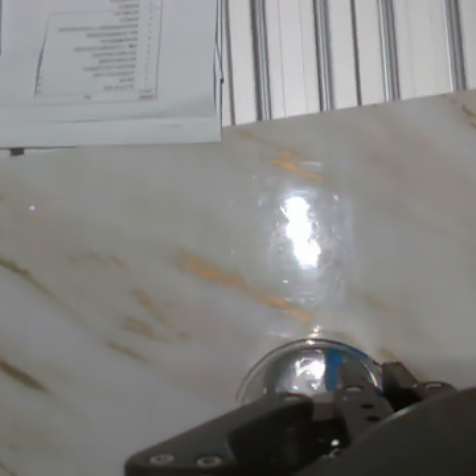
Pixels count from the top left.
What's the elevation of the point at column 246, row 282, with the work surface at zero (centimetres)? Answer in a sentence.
Relative to the work surface, the height of the point at column 246, row 282 is 0.0 centimetres.

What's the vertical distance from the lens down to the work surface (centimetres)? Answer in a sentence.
The lens's height over the work surface is 40.7 centimetres.

